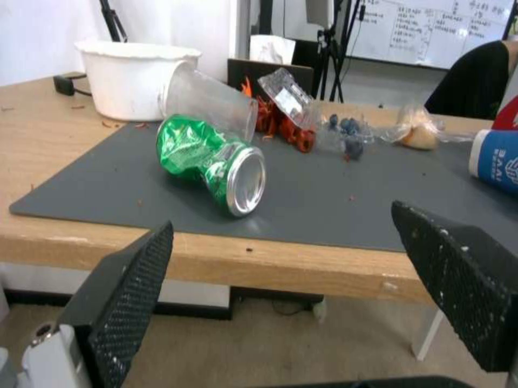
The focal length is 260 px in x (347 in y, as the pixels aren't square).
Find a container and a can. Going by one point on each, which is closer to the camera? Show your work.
Container: at (128, 74), depth ≈ 43.0 cm
Can: at (198, 157), depth ≈ 29.0 cm
Comparison: 29.0 < 43.0
Closer to the camera: can
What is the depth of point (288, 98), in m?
0.530
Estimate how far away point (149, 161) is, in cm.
35.2
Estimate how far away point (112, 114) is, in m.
0.465
